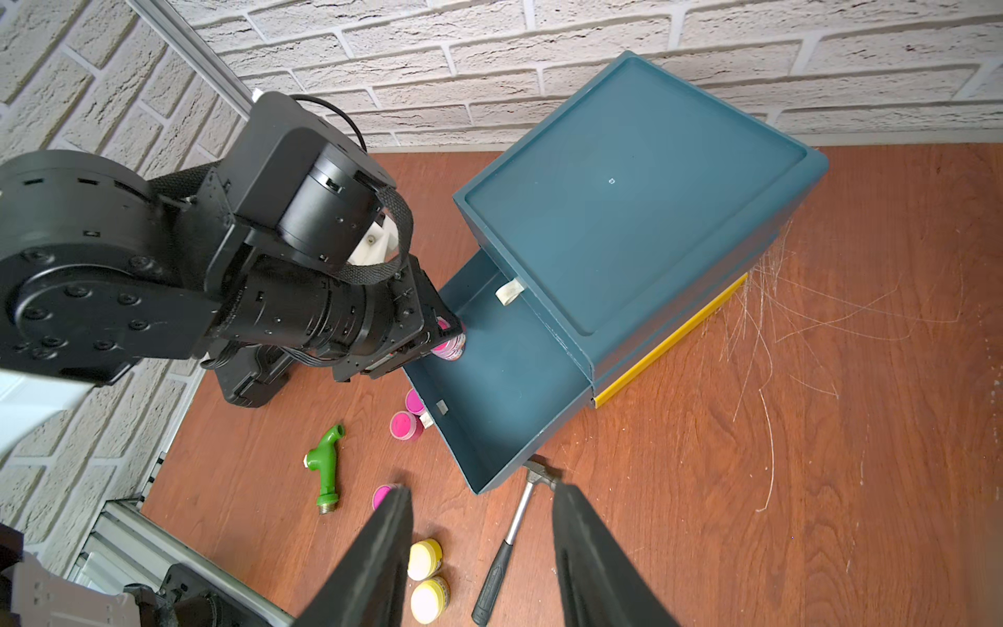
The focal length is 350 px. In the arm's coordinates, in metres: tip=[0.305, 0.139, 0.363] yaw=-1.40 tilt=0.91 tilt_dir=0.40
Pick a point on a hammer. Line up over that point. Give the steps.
Hammer: at (538, 475)
Spot straight below the gripper: (570, 483)
Error right in the image: about -0.035 m
Error up in the image: about 0.007 m
Image right, in the arm's axes = (cos(yaw), sin(yaw)) = (cos(-1.40), sin(-1.40)) = (0.170, -0.985)
Image up, in the arm's axes = (-sin(yaw), cos(yaw)) = (0.985, 0.170)
Move = error right * image right + error up * image up = -0.035 * (0.170, -0.985) + 0.007 * (0.985, 0.170) = (0.001, 0.036) m
New position = tip + move = (0.305, 0.139) + (0.001, 0.036) = (0.306, 0.175) m
Length of the move = sqrt(0.001^2 + 0.036^2) = 0.036 m
Lined up before the move (within 0.02 m)? 0.036 >= 0.02, so no
